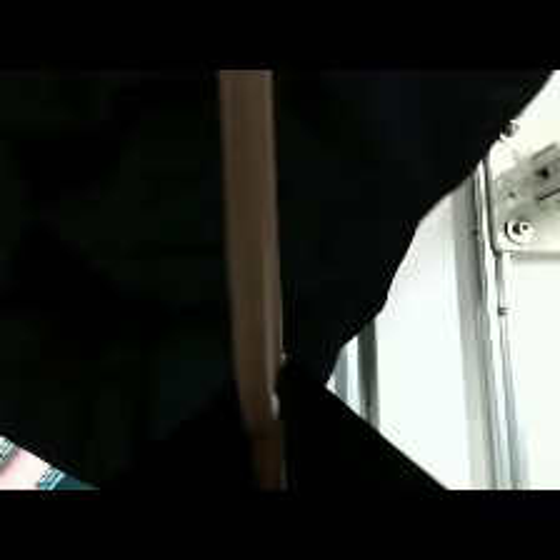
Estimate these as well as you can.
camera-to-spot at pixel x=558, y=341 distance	40.7 cm
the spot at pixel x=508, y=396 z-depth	39.6 cm
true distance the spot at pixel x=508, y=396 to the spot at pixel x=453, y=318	6.3 cm
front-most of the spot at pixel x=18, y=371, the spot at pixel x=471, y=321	the spot at pixel x=18, y=371
